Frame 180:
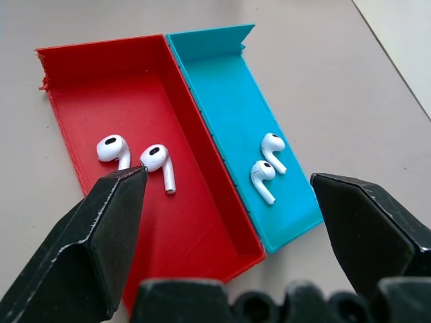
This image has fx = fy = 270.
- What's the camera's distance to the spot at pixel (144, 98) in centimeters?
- 17.7 centimeters
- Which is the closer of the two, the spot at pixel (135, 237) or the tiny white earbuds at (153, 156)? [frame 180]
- The spot at pixel (135, 237)
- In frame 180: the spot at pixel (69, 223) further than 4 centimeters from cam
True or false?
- True
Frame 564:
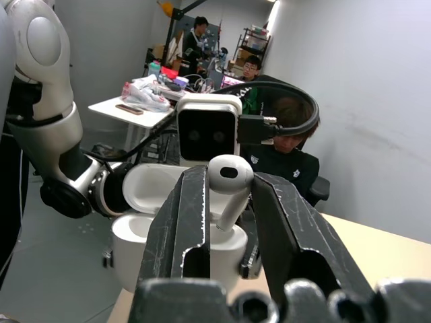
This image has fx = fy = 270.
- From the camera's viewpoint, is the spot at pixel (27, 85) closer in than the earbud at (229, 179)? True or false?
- False
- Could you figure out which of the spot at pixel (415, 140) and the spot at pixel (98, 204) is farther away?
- The spot at pixel (415, 140)
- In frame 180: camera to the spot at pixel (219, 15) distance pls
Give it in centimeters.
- 23.6 centimeters
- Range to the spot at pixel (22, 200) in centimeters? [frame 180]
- 13.7 centimeters
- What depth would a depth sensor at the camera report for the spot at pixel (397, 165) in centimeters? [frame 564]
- 92.6 centimeters
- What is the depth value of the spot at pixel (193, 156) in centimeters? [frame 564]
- 19.0 centimeters
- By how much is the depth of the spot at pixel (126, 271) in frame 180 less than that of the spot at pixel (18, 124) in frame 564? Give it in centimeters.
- 16.3 centimeters
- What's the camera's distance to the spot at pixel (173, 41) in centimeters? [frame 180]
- 17.1 centimeters
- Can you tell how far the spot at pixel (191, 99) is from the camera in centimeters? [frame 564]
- 18.2 centimeters
